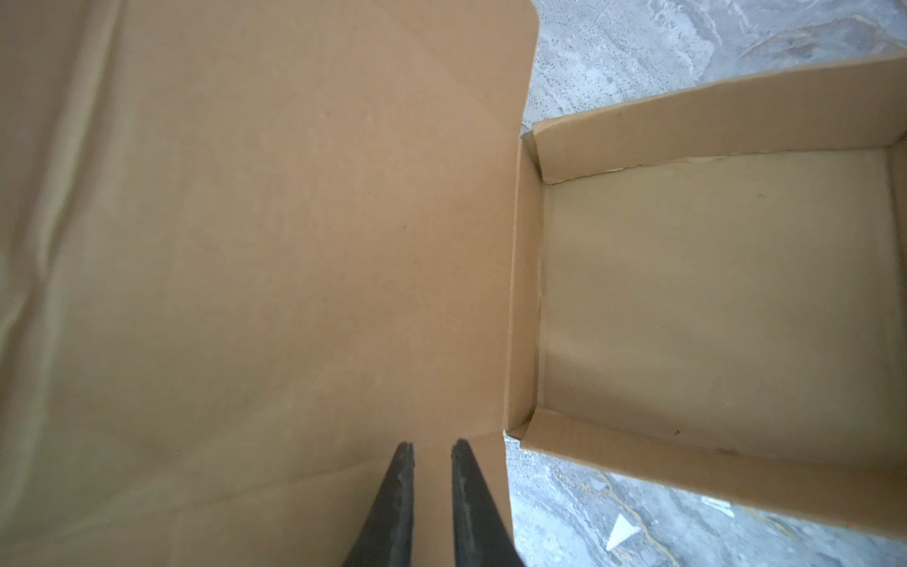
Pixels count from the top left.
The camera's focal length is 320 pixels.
Wrist-cam up/down from the tool axis toward the box @ (291, 221)	Up.
the box @ (291, 221) approach-axis distance ahead of gripper	1.5 cm.
required lateral move for the box @ (291, 221)	Left.
